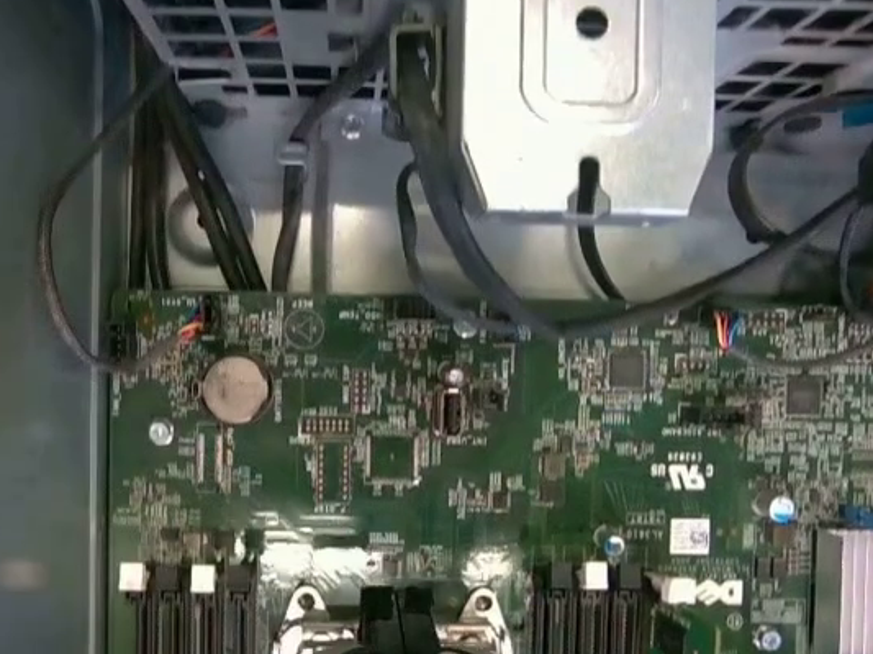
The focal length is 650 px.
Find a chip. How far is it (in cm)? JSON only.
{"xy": [629, 359], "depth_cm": 20.6}
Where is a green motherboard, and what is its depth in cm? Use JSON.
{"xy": [662, 504], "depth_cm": 20.7}
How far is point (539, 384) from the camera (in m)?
0.206
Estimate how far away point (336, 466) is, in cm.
20.4
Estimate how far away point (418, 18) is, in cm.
14.5
